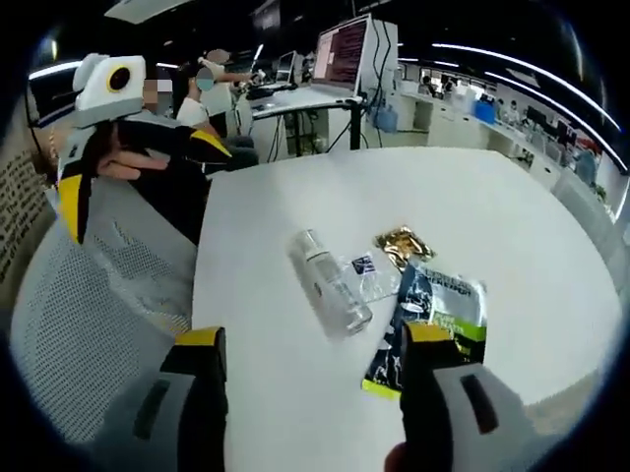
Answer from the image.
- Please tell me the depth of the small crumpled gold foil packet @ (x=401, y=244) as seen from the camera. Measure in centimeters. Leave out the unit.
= 25.1
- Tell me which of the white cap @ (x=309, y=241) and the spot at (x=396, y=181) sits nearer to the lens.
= white cap @ (x=309, y=241)
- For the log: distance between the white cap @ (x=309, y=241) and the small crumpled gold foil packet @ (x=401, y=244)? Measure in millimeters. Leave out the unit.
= 120
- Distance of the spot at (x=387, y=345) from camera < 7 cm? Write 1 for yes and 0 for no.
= 0
